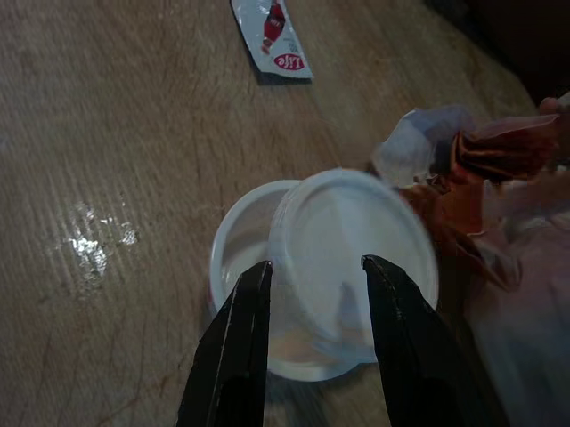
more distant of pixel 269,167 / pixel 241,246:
pixel 269,167
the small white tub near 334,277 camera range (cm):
12
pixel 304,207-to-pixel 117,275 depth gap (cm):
3
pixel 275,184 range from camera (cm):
18
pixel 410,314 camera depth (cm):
8
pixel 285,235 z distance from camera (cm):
12
